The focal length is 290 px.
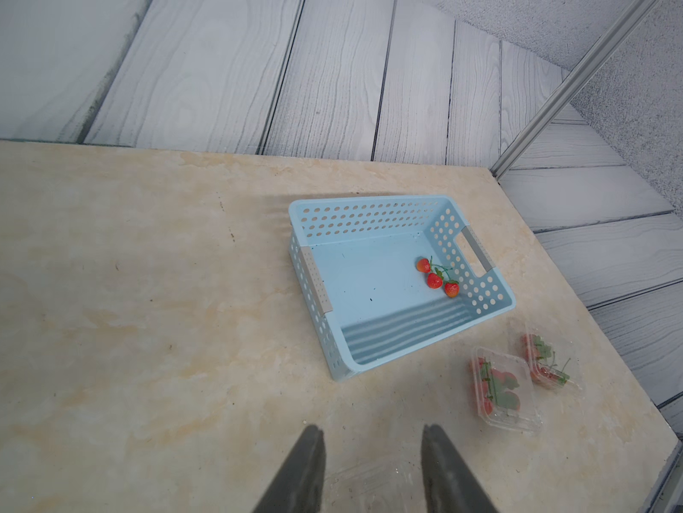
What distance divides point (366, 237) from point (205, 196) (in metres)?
0.242

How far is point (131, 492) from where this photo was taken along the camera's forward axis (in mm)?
243

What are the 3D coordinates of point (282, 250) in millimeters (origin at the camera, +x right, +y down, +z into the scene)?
(-81, -6, 414)

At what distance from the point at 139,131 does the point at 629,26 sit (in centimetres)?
89.5

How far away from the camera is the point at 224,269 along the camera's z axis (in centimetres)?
37.1

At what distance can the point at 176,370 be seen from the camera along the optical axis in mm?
298

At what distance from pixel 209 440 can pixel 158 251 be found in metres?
0.206

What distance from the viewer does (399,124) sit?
582 mm

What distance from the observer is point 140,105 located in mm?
400

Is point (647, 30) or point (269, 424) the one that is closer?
point (269, 424)

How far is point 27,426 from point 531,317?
677mm

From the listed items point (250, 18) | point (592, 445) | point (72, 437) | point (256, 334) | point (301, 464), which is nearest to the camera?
point (301, 464)

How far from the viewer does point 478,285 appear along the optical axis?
0.443 m

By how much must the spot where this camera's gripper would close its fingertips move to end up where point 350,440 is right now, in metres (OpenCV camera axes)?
(0.004, 0.137, 0.219)

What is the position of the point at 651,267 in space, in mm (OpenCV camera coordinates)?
(645, 20, 547)

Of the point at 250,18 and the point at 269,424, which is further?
the point at 250,18

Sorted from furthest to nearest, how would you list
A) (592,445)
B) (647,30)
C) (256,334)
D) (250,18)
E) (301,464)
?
(647,30) > (592,445) > (250,18) > (256,334) > (301,464)

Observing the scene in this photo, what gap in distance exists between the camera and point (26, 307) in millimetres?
289

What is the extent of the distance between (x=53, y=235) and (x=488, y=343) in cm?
58.2

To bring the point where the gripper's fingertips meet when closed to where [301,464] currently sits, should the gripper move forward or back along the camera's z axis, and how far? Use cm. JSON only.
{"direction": "back", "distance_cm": 2.0}

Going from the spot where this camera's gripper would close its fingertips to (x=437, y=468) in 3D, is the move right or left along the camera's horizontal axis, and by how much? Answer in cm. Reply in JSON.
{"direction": "right", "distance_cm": 1.7}

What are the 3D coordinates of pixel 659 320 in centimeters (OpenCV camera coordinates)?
(65.4, 12.3, 53.6)

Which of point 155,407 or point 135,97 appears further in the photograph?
point 135,97

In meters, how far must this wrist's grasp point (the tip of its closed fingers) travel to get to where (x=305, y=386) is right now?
0.254

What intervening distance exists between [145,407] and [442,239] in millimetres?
447

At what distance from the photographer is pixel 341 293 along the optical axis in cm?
40.3

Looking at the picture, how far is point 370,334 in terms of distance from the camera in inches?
15.13
